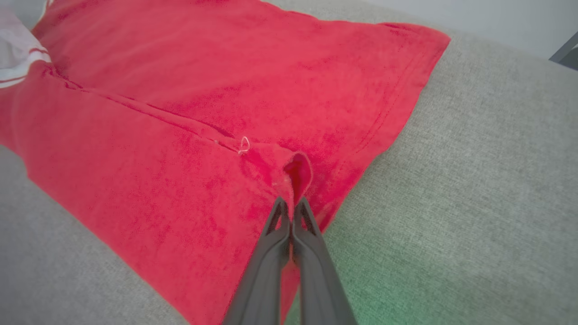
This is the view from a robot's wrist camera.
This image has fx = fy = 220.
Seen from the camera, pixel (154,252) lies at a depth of 0.125 m.
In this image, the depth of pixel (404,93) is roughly 0.149 m.
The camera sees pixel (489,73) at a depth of 0.166 m.
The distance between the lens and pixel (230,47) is 0.195 m.
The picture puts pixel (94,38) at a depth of 0.223 m.
